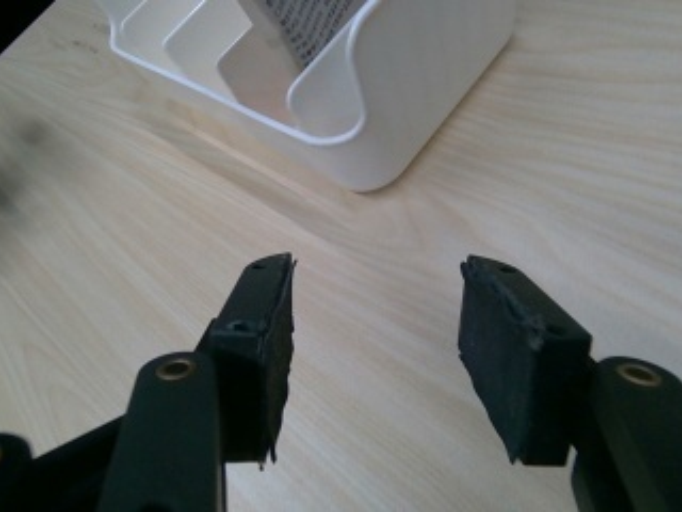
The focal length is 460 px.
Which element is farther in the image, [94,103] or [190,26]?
[94,103]

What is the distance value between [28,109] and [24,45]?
0.124 meters

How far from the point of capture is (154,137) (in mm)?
318

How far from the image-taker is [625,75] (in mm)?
212

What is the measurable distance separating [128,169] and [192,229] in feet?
0.290

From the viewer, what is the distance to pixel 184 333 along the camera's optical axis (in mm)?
232

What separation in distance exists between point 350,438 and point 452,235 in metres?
0.095

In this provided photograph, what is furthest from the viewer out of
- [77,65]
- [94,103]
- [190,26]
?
[77,65]

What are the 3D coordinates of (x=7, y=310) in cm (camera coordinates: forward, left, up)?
(29.0, 21.3, -3.5)

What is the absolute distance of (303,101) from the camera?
0.194m

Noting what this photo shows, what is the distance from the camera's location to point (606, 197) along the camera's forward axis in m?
0.190

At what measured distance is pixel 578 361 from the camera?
70mm

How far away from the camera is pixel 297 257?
9.02 inches

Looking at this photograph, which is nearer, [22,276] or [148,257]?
[148,257]

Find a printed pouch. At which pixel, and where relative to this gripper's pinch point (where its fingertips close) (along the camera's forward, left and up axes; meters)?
(307,28), offset (0.074, 0.020, 0.098)

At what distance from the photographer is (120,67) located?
381mm

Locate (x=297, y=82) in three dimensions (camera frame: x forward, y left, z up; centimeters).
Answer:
(18.8, 1.8, 7.1)

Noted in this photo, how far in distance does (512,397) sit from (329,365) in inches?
4.96
